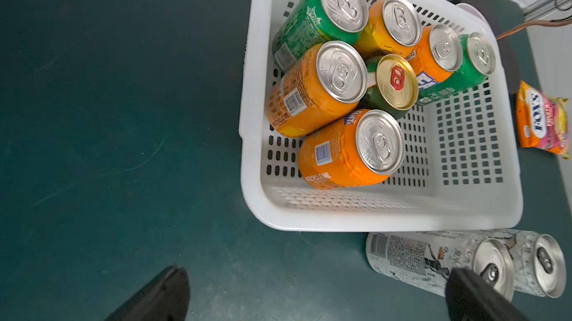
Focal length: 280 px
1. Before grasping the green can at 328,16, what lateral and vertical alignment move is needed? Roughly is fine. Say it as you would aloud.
One centimetre right and six centimetres up
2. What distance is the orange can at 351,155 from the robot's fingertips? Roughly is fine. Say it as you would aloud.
Fourteen centimetres
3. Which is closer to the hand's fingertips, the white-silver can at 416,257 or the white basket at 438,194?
The white-silver can
